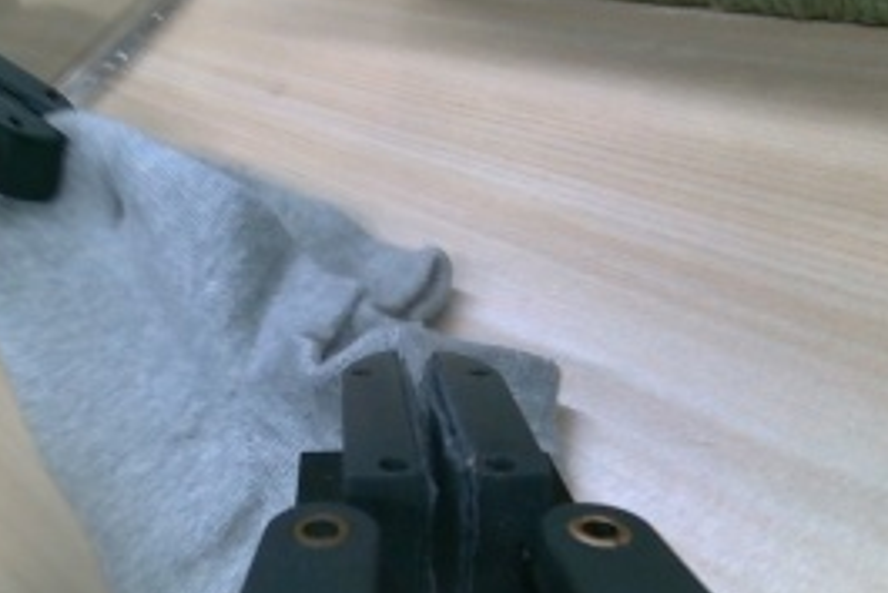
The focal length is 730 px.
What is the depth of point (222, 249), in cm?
15.7
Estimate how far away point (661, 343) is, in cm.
13.1
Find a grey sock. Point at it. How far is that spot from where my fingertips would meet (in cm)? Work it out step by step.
Where the fingertips would meet: at (407, 408), depth ≈ 11.2 cm
Grey sock: at (179, 383), depth ≈ 16.1 cm
Forward = object depth − fingertip depth = 16.1 − 11.2 = 4.9 cm
Right of the fingertips ≈ -4.7 cm
Down from the fingertips ≈ -0.3 cm
Straight-line distance = √(forward² + right² + down²) = √(4.9² + (-4.7)² + (-0.3)²) = 6.8 cm
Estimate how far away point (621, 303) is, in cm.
13.8
